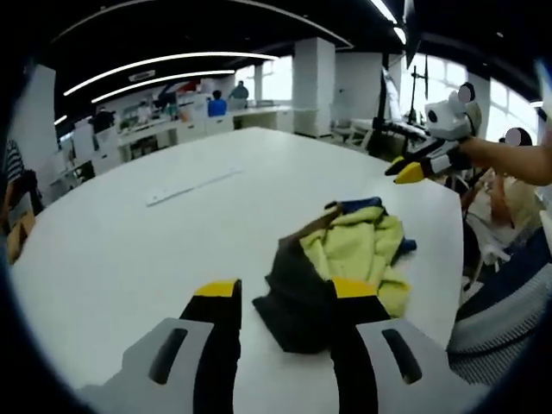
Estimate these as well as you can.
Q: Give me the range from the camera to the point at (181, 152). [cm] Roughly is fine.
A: 71 centimetres
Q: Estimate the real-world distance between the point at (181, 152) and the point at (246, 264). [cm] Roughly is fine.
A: 70 centimetres
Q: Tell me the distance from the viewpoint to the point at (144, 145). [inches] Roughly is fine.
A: 137 inches
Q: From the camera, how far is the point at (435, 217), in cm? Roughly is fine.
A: 32 centimetres
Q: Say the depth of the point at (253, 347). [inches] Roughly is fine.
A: 5 inches
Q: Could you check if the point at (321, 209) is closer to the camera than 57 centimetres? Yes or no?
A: yes
